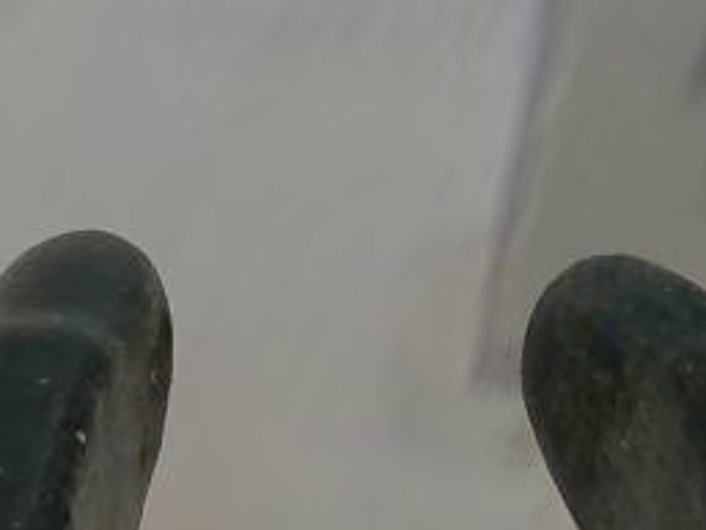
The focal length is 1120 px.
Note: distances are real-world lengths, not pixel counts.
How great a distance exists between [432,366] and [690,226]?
60mm

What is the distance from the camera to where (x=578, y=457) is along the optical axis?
0.318 feet

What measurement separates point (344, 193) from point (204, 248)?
0.03 meters

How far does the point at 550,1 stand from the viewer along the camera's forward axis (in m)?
0.21

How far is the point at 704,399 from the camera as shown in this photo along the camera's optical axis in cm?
7.7

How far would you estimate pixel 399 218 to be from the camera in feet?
0.75

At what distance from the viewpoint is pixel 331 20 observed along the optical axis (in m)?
0.21

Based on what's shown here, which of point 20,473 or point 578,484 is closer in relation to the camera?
point 20,473

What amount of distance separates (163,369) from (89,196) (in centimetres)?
12.5

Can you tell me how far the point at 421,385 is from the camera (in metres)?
0.24

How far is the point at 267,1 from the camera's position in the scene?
0.692 ft

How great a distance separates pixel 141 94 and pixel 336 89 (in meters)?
0.04

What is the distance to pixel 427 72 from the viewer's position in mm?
218

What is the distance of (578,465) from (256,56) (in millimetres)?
136

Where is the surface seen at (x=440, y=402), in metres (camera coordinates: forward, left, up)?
(0.245, -0.018, -0.029)

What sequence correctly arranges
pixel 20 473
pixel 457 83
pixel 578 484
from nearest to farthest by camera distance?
pixel 20 473 < pixel 578 484 < pixel 457 83

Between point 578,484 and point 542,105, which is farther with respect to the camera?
point 542,105

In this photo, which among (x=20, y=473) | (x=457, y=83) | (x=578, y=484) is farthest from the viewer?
(x=457, y=83)

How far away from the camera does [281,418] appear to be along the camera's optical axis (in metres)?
0.24

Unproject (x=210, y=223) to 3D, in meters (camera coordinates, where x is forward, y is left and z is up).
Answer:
(0.226, 0.029, 0.008)

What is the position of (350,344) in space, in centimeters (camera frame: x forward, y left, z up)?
(23.8, 0.1, -1.7)

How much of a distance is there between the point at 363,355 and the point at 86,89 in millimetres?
80
